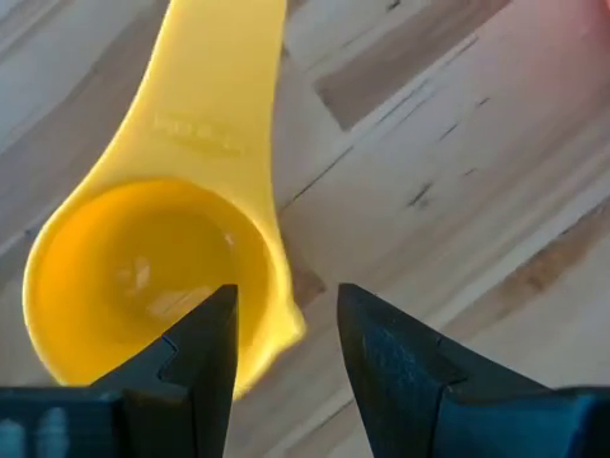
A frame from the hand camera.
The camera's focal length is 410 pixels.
I need to move sideways to line up with the yellow cup at pixel (160,233), and the move is 4.4 cm left.
Looking down the gripper's axis, the fingertips are behind the yellow cup at pixel (160,233) by 4.1 cm.
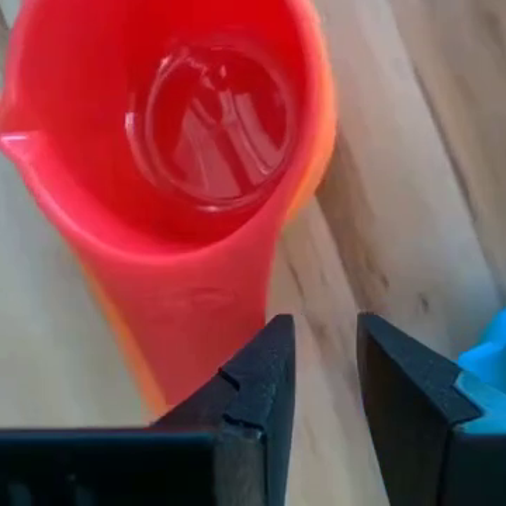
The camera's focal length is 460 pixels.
I need to move sideways to line up with the red measuring cup at pixel (163,120), and the move is 5.4 cm left.
Looking down the gripper's axis, the fingertips are behind the red measuring cup at pixel (163,120) by 6.7 cm.
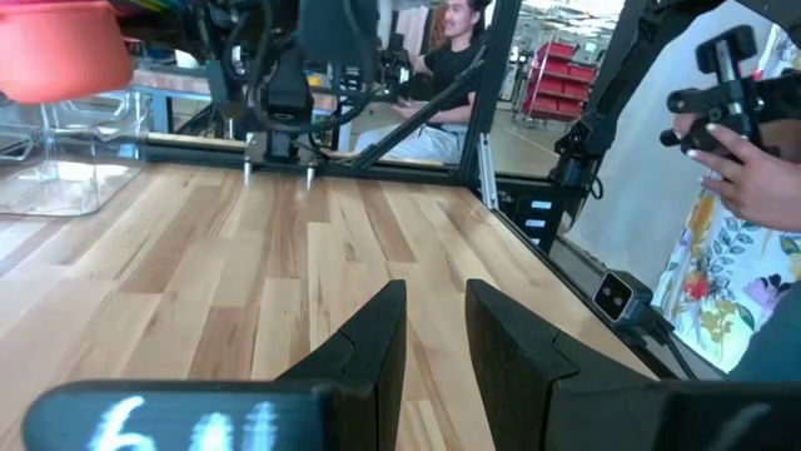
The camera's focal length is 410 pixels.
I need to move sideways to line up with the orange cup at pixel (65,60), and the move is 23.7 cm left.
Looking down the gripper's axis, the fingertips are behind the orange cup at pixel (65,60) by 19.4 cm.
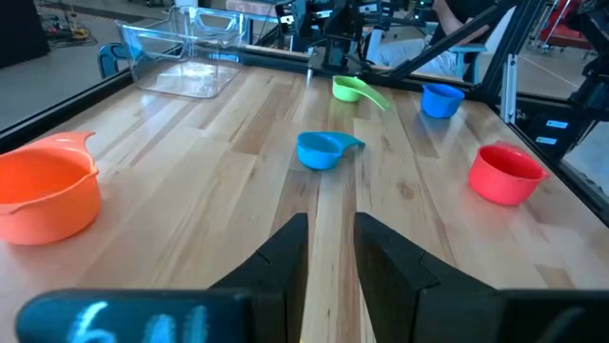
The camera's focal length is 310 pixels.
I need to move sideways to line up with the red cup at pixel (496,174), and the move is 21.9 cm right.
Looking down the gripper's axis, the fingertips are behind the orange measuring cup at pixel (32,208) by 11.2 cm.
